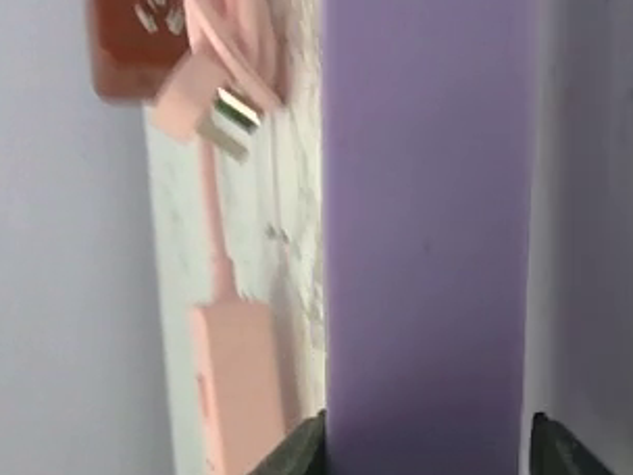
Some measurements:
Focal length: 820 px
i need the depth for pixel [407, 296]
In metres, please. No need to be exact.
0.12 m

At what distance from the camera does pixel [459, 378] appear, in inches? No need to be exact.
5 in

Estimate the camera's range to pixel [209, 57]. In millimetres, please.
309 mm

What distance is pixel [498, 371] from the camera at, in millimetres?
120 mm

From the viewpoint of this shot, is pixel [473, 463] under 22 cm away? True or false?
true

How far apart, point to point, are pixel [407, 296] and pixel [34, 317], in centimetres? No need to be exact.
64 cm

